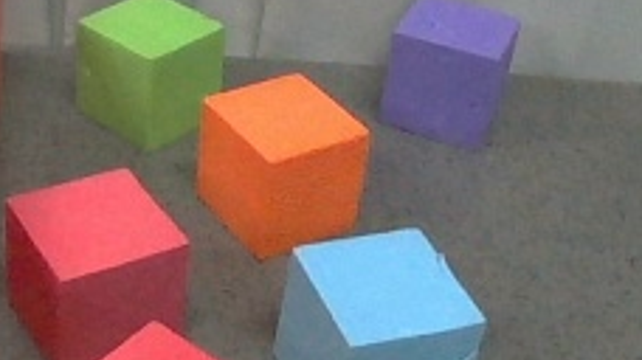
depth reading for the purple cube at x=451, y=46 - 0.629 m
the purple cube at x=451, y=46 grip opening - 0.063 m
